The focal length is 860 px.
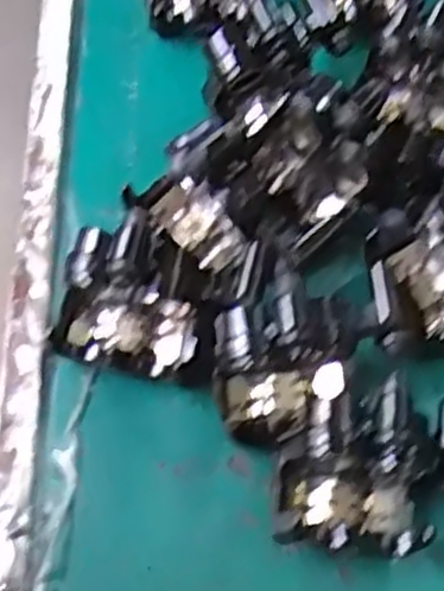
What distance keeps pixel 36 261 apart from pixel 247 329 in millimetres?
142

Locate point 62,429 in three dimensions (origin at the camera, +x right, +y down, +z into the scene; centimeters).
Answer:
(-7.7, 6.5, 41.4)

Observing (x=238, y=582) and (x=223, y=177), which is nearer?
(x=238, y=582)

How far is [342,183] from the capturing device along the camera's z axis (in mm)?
471

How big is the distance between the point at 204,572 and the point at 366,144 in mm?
229

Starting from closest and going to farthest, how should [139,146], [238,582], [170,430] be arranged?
[238,582], [170,430], [139,146]

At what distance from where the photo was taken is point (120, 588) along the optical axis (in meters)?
0.377

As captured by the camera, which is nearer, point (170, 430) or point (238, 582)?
point (238, 582)

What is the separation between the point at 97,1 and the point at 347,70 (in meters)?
0.173

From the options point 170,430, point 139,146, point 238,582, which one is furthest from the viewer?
point 139,146

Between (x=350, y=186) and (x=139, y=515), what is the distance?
0.679ft

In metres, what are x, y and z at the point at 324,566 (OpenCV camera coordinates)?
(0.047, 0.124, 0.384)

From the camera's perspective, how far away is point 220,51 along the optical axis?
48.1 cm

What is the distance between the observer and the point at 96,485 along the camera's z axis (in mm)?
403

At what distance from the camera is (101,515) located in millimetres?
396

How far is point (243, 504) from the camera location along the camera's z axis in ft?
1.295

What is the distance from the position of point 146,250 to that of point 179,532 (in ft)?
0.426

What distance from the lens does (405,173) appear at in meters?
0.461

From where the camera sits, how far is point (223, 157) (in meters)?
0.427

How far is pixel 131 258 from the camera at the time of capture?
386mm

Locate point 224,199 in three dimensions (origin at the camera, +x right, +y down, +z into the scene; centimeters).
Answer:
(0.1, -4.5, 42.5)

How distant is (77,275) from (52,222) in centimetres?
8.3
